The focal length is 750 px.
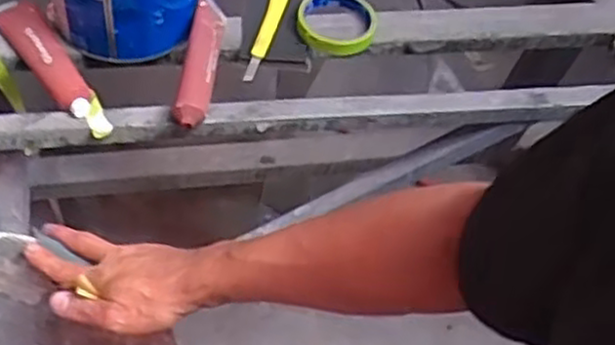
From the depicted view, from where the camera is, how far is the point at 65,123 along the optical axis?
0.732 metres

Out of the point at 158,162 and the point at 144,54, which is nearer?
the point at 144,54

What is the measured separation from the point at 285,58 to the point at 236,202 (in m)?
0.571

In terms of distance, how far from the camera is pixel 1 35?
780 mm

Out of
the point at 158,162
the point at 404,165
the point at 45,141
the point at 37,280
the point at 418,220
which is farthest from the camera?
the point at 158,162

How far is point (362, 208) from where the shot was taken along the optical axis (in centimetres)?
51.4

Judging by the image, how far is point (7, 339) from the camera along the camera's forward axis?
2.285 feet

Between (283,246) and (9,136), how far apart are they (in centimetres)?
34.6

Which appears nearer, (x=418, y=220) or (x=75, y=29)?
(x=418, y=220)

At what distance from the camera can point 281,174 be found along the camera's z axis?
1.253m

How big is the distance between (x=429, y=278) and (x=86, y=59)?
468 millimetres

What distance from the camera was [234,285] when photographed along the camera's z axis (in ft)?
1.806

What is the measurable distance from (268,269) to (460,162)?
17.01 inches

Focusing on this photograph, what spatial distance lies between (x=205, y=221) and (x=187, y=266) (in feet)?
2.911

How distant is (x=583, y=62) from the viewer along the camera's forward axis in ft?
3.170

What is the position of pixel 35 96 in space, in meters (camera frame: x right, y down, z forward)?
(-0.307, -0.085, 0.823)

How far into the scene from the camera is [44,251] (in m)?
0.624

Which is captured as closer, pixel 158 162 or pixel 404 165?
pixel 404 165

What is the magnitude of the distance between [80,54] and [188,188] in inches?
20.30

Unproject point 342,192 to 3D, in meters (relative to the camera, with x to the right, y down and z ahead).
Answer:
(0.042, 0.024, 0.933)

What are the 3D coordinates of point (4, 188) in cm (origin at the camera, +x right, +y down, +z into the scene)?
(-45.6, 2.5, 109.9)

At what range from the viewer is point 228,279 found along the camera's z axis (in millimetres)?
547

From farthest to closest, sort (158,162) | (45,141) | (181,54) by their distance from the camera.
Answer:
(158,162), (181,54), (45,141)
